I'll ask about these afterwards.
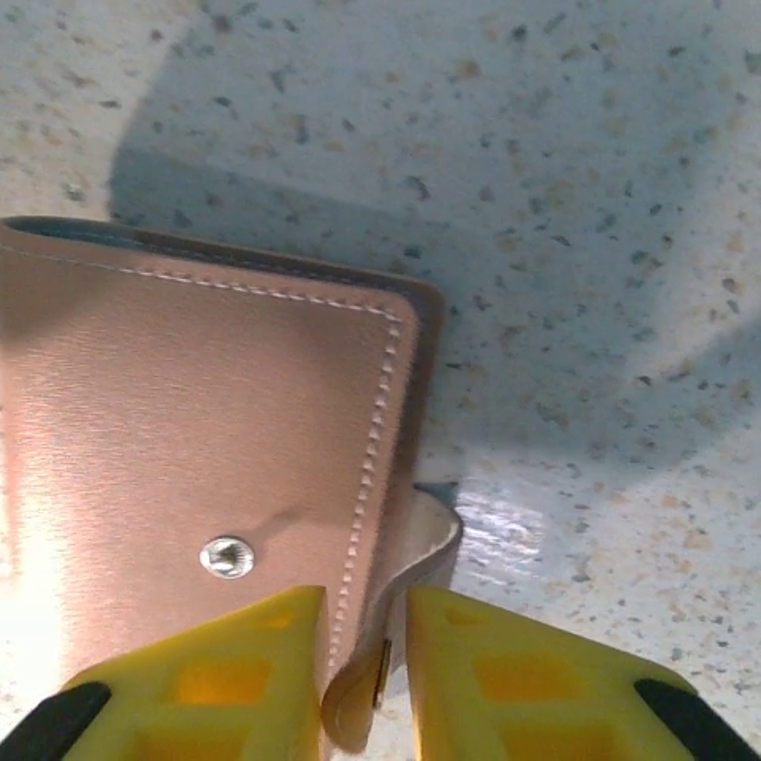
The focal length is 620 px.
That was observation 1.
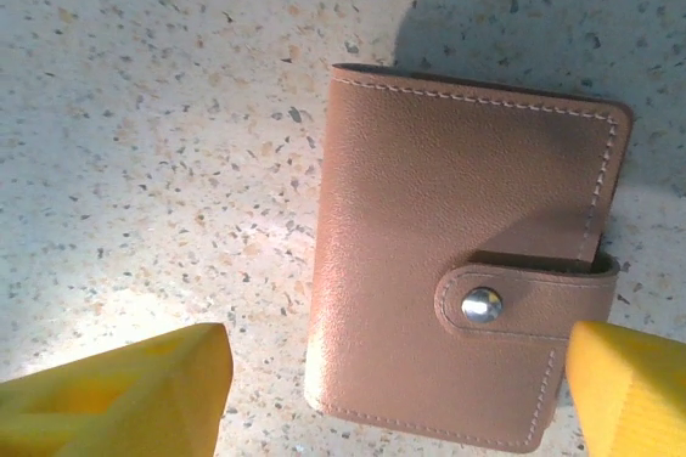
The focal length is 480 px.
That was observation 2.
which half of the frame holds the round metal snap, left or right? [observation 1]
Left.
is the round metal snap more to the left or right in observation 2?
Right.
